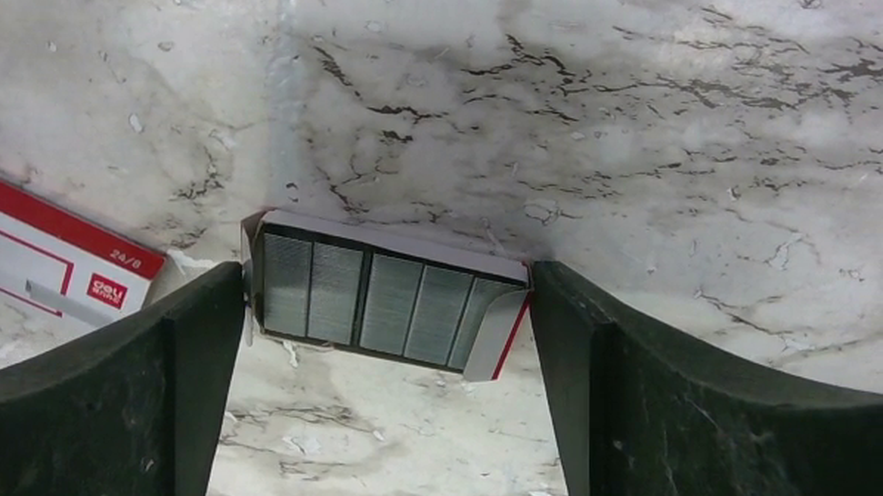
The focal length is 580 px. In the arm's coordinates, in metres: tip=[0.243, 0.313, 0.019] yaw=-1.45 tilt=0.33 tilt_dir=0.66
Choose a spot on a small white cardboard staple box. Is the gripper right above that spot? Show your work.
Small white cardboard staple box: at (15, 245)
Where the gripper would land: (386, 271)
Error right in the image ≈ -0.099 m
Error up in the image ≈ 0.003 m
Image right, in the arm's axes = (cos(yaw), sin(yaw)) = (cos(-1.45), sin(-1.45)) = (0.121, -0.993)
Image up, in the arm's axes = (-sin(yaw), cos(yaw)) = (0.993, 0.121)
Move = error right × image right + error up × image up = -0.099 × (0.121, -0.993) + 0.003 × (0.993, 0.121) = (-0.009, 0.099) m
Goal = tip + move = (0.243, 0.313) + (-0.009, 0.099) = (0.234, 0.412) m
Length of the move = √((-0.009)² + 0.099²) = 0.099 m
Lined up (within 0.02 m)? 0.099 ≥ 0.02, so no
